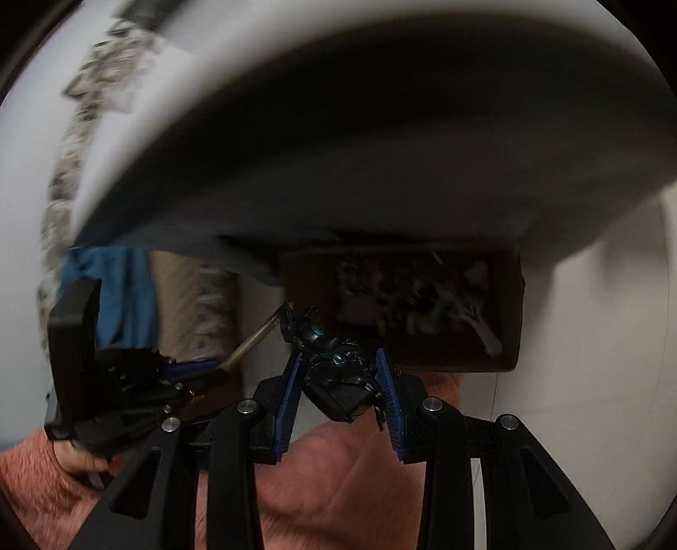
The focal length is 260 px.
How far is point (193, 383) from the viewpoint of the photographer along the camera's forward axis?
0.606 feet

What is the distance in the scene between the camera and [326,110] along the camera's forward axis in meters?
0.086

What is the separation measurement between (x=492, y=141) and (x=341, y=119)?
0.075 metres

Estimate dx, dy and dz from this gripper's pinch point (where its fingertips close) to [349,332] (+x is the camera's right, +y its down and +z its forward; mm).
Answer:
(18, 60, 518)

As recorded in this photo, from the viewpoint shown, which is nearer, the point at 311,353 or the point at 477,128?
the point at 477,128

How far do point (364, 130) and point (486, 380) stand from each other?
0.733m

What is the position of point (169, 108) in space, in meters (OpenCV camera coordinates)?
(-0.072, -0.078, 0.069)

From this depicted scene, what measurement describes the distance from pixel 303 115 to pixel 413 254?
1.717 feet

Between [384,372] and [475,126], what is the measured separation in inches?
4.62

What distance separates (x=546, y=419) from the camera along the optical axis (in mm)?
535

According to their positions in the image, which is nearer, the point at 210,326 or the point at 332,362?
the point at 332,362

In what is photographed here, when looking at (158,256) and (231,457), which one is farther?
(158,256)

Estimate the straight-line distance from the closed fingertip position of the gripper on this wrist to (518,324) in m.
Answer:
0.339

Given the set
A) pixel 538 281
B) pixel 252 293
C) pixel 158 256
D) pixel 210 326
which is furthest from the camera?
pixel 252 293

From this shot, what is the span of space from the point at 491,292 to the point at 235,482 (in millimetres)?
577

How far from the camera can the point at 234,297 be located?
942mm

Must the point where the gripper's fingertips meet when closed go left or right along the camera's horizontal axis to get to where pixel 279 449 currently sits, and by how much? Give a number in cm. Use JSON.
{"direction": "left", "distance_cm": 1.9}

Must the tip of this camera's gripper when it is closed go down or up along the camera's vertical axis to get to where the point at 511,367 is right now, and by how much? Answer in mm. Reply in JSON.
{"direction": "down", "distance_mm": 82}

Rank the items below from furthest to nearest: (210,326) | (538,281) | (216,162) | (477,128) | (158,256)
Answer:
(210,326) → (158,256) → (538,281) → (216,162) → (477,128)

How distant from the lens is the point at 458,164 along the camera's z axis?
0.423ft

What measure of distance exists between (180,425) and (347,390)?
0.072 metres

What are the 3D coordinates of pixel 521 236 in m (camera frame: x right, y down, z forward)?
(0.251, -0.080, 0.291)

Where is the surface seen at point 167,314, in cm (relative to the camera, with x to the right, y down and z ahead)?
(-53.4, 6.3, 66.8)

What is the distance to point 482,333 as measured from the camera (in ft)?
1.451

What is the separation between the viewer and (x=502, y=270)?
1.342ft

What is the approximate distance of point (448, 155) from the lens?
0.394ft

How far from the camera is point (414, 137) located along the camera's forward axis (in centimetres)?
10.6
